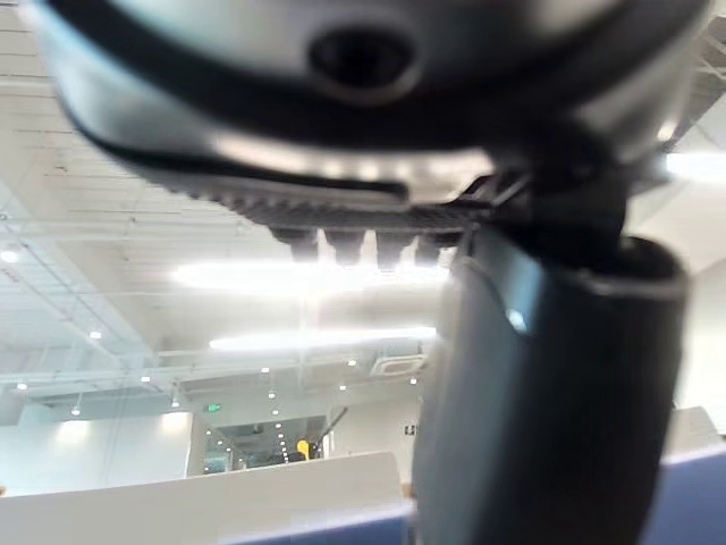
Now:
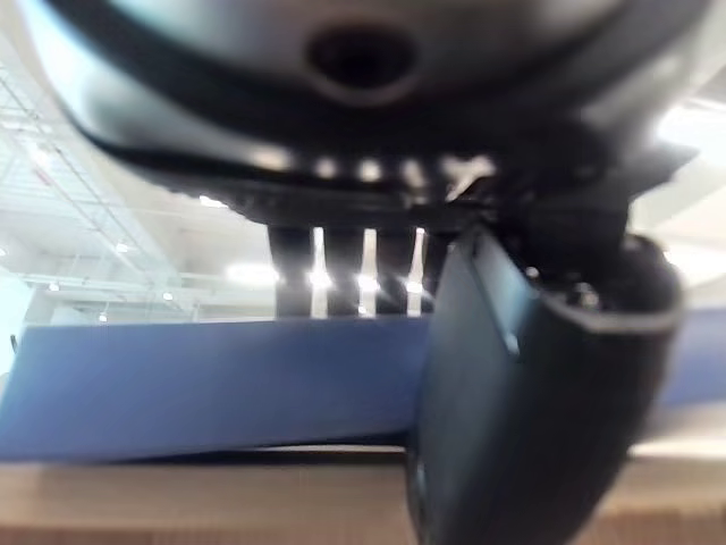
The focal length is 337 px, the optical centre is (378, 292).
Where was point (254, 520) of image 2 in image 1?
out of view
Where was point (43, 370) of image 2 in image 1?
out of view
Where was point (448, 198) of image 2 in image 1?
on the gripper
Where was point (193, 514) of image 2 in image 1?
out of view
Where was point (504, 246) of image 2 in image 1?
on the gripper
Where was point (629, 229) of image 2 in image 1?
on the gripper
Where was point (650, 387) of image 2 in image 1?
on the gripper
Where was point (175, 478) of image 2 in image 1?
out of view
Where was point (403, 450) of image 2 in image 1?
out of view
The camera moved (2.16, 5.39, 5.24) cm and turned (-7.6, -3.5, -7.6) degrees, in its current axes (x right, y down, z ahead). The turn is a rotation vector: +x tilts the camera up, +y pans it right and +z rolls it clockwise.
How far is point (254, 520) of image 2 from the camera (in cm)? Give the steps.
Match in image 1: out of view, so can't triangulate
Depth by eye ≈ 7.6 cm
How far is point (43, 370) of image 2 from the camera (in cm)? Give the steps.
Match in image 1: out of view, so can't triangulate
Depth by eye ≈ 7.4 cm
